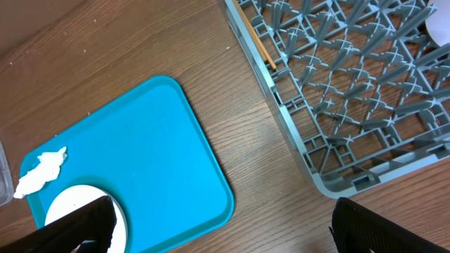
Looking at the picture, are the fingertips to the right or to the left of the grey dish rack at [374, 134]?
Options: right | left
left
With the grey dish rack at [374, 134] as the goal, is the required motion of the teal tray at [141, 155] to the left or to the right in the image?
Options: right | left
right
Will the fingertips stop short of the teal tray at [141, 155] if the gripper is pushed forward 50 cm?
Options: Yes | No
No
